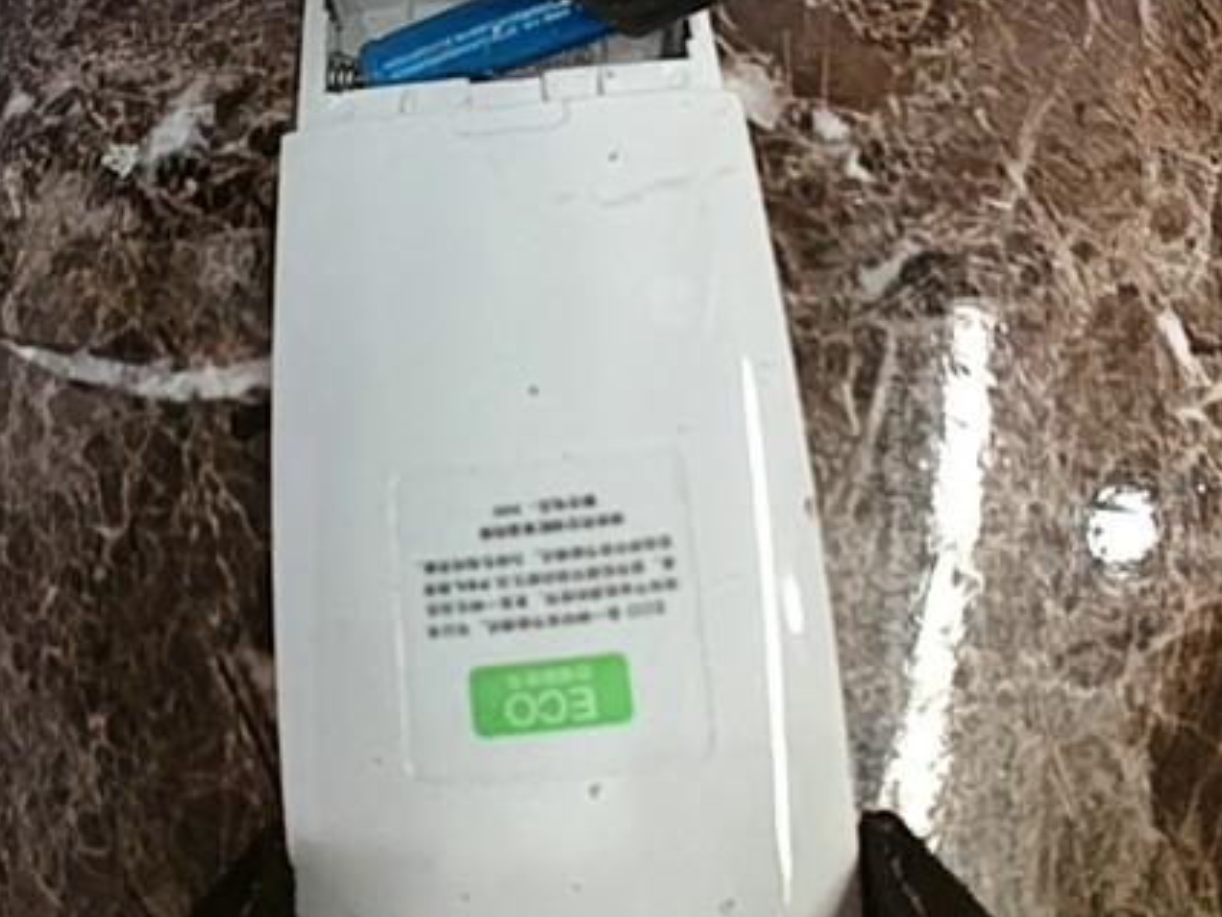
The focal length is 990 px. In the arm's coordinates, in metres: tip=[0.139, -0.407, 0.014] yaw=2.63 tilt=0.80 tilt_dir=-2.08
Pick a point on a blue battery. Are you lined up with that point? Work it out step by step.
Blue battery: pixel (511, 27)
Where the gripper would land, going straight down: (584, 870)
Error right in the image: about -0.006 m
Error up in the image: about 0.094 m
Image right, in the arm's axes = (cos(yaw), sin(yaw)) = (cos(2.63), sin(2.63)) = (-0.872, 0.490)
Image up, in the arm's axes = (-sin(yaw), cos(yaw)) = (-0.490, -0.872)
Move = error right * image right + error up * image up = -0.006 * (-0.872, 0.490) + 0.094 * (-0.490, -0.872) = (-0.041, -0.085) m
Target = tip + move = (0.139, -0.407) + (-0.041, -0.085) = (0.098, -0.492) m
Length of the move = sqrt((-0.041)^2 + (-0.085)^2) = 0.094 m
Lined up (within 0.02 m)? 0.094 >= 0.02, so no
